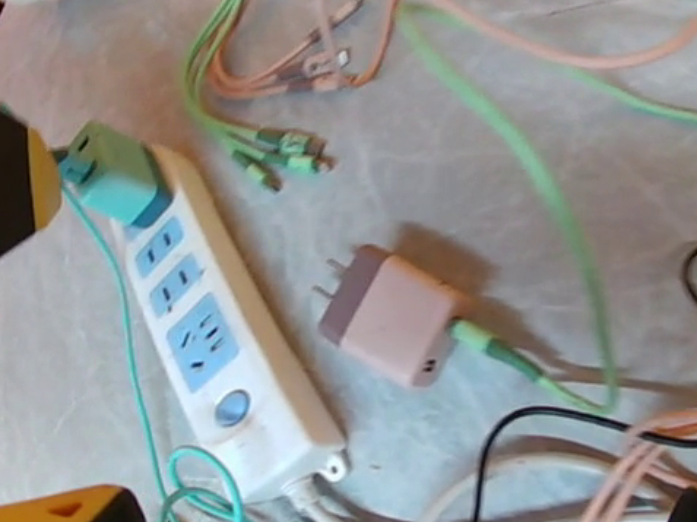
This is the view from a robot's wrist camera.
If a person has spotted the socket strip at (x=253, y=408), is looking leftward in the picture the right advice for finding the brown plug adapter? Answer: no
Counting pixel rows from the top of the image, which of the brown plug adapter or the socket strip has the lower row index? Answer: the brown plug adapter
With image x growing to the right, if the target is the brown plug adapter and the gripper is at the socket strip, is the error (target x minus gripper x) positive or negative? Answer: positive
If the image is read out row by row starting from the top, is the socket strip reached before the brown plug adapter? Answer: no
